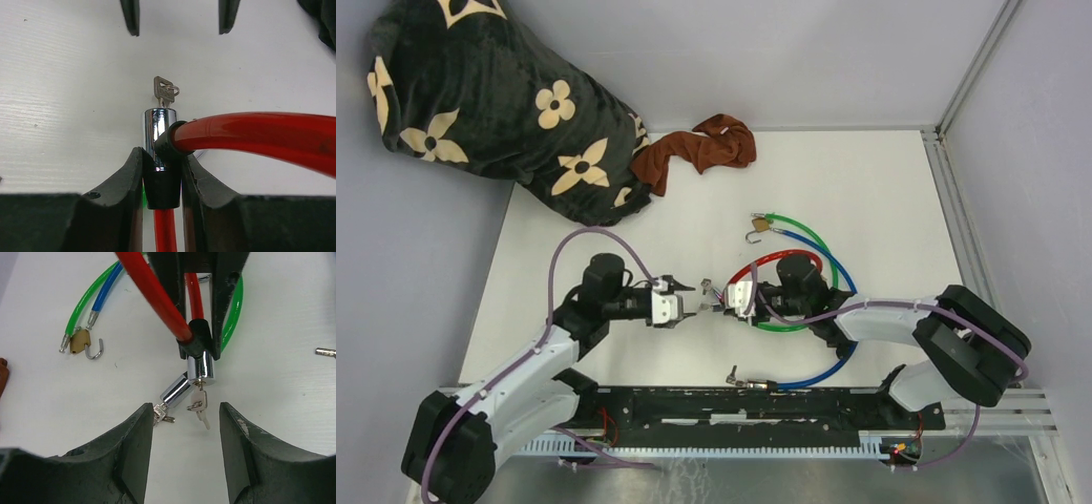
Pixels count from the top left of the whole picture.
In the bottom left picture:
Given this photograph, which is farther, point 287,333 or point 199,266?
point 287,333

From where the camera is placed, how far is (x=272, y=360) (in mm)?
241

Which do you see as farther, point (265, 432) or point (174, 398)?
point (174, 398)

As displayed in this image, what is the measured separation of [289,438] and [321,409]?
4.1cm

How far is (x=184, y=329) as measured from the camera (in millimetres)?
158

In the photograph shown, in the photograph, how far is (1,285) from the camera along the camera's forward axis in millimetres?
623

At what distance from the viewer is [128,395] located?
31.9 cm

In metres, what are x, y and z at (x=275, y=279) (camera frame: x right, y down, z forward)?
(0.134, -0.123, 0.270)

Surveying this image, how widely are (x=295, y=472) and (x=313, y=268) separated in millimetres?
295

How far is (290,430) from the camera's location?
0.212m

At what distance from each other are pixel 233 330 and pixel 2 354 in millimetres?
492

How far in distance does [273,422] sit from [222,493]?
0.291 ft

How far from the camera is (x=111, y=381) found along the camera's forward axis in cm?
34.1

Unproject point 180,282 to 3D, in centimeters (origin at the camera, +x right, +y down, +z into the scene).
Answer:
(0.9, -6.5, 15.5)

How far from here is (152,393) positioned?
0.987 feet

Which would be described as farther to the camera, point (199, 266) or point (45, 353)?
point (45, 353)

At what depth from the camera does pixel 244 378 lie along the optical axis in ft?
0.820
